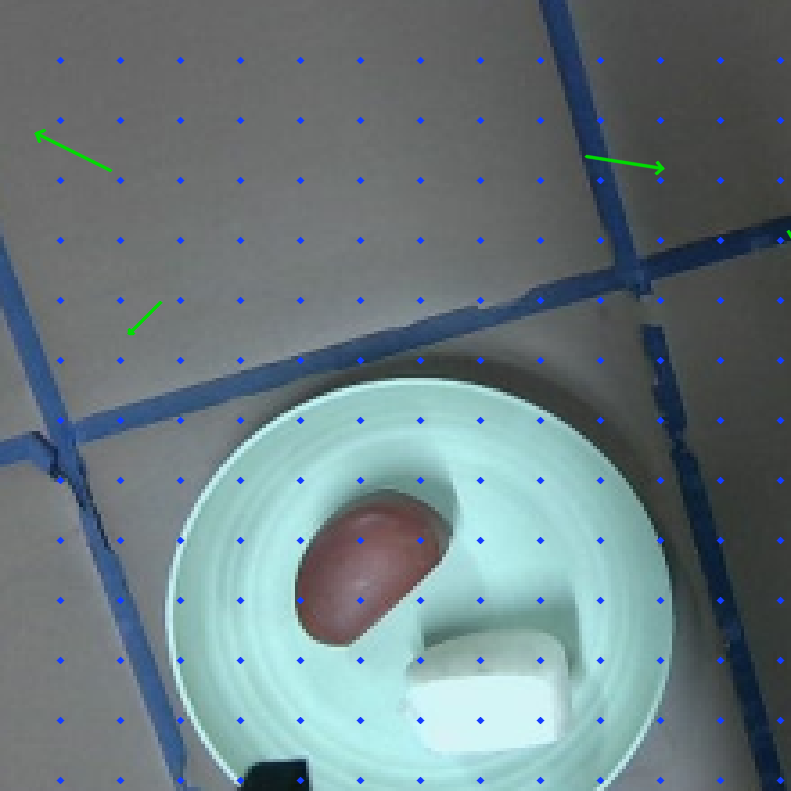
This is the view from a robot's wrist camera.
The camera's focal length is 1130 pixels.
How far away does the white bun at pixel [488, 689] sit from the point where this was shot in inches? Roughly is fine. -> 17 inches
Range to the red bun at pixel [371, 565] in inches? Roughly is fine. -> 17 inches
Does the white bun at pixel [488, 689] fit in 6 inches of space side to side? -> Yes
